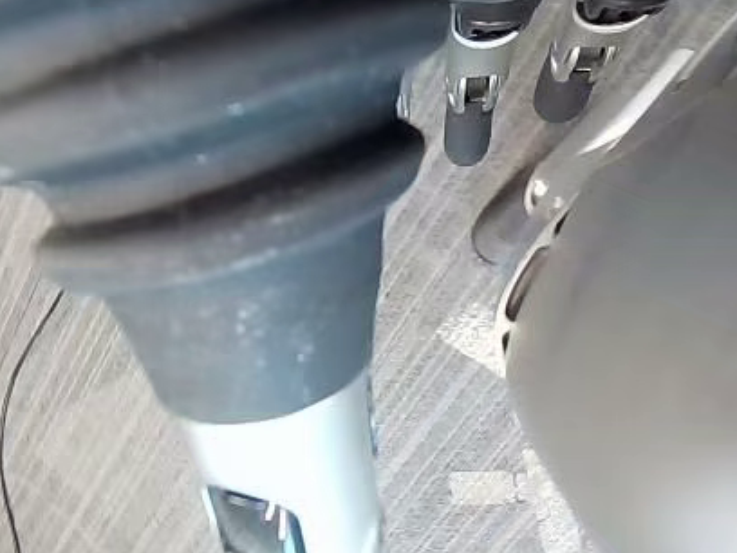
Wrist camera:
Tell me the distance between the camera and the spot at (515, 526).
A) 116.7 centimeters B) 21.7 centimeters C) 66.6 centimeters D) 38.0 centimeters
C
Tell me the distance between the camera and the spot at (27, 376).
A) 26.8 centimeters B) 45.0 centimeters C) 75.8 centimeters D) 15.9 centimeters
C
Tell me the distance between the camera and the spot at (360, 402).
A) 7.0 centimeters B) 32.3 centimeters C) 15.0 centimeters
A
